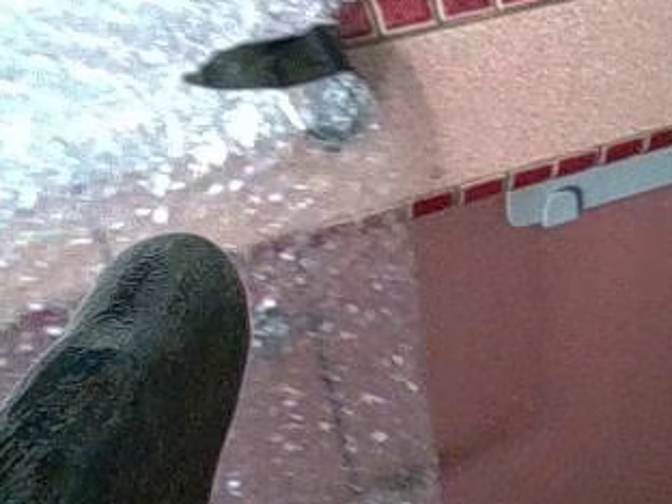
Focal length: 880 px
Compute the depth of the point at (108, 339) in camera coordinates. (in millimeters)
Approximately 81 millimeters.
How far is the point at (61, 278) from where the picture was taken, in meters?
I'd estimate 0.271 meters.
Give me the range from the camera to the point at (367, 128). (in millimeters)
It's 270 millimeters away.
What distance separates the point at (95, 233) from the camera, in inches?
Its depth is about 10.3 inches.
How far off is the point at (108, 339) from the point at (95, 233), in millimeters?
188 millimeters
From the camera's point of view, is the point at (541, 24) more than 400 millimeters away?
no
